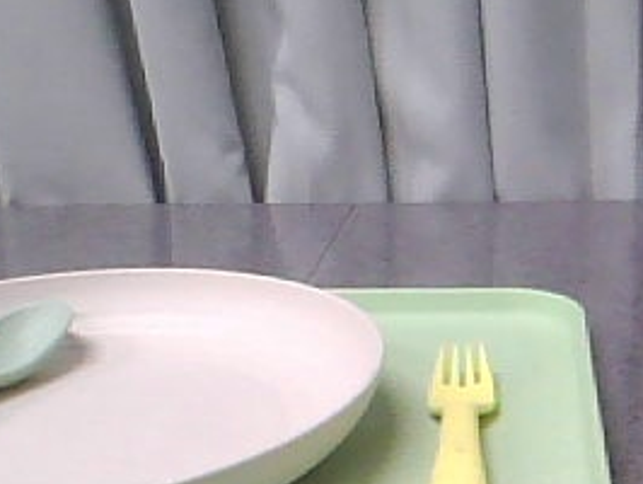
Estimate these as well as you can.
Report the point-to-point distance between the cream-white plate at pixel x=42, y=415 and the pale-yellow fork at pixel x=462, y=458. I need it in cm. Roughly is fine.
~17 cm
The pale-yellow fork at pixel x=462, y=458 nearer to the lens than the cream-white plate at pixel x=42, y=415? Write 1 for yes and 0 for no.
1
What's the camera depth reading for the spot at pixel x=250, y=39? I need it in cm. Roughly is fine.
~78 cm
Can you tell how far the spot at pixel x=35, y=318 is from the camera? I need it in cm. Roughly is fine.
~51 cm
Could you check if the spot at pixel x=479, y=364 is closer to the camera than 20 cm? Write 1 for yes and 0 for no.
0
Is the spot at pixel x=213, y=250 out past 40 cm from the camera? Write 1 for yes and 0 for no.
1
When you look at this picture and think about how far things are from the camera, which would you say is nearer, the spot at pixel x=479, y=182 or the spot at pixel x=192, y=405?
the spot at pixel x=192, y=405
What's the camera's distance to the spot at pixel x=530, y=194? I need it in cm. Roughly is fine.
~75 cm
